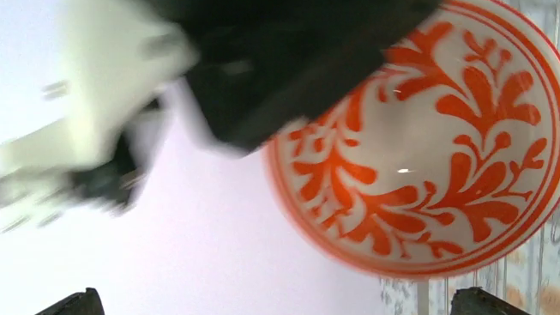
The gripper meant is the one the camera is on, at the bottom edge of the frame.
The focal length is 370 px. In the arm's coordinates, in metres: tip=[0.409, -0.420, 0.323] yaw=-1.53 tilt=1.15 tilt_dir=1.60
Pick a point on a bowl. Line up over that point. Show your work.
Bowl: pixel (422, 178)
Where the gripper would land: (545, 215)
Error right in the image: about -0.056 m
Error up in the image: about -0.008 m (measured in the arm's xy plane; from this camera angle, the point appears above the landing spot)
Image right, in the arm's axes = (cos(yaw), sin(yaw)) = (cos(-1.53), sin(-1.53)) = (0.041, -0.999)
Image up, in the arm's axes = (-sin(yaw), cos(yaw)) = (0.999, 0.041)
Move = error right * image right + error up * image up = -0.056 * (0.041, -0.999) + (-0.008) * (0.999, 0.041) = (-0.010, 0.056) m
Goal = tip + move = (0.409, -0.420) + (-0.010, 0.056) = (0.399, -0.364) m
Length of the move = sqrt((-0.010)^2 + 0.056^2) = 0.057 m
Lined up already (within 0.02 m)? 0.057 >= 0.02, so no
